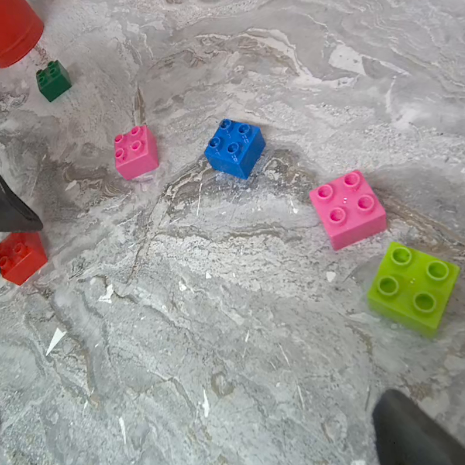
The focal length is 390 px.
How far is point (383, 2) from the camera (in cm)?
31.9
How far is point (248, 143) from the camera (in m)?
0.283
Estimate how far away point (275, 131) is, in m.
0.302
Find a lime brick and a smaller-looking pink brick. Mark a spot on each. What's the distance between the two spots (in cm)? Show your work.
Lime brick: at (412, 288), depth ≈ 19.4 cm
Smaller-looking pink brick: at (350, 209), depth ≈ 22.6 cm
Gap in the image plane ≈ 3.9 cm
Depth gap = 22.6 − 19.4 = 3.2 cm
Total distance = √(gap in the image plane² + depth gap²) = √(3.9² + 3.2²) = 5.0 cm
